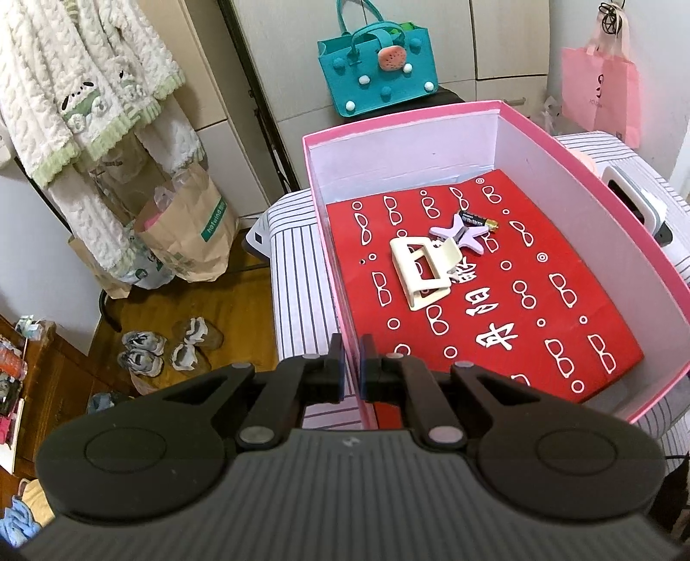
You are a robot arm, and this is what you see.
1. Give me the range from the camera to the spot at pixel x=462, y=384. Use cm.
8.2 centimeters.
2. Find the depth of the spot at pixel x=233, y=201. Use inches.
51.4 inches.
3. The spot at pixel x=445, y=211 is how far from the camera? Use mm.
315 millimeters.
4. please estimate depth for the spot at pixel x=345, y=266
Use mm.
295 millimeters.
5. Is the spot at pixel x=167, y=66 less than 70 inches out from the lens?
Yes.
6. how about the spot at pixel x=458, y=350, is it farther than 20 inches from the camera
No.
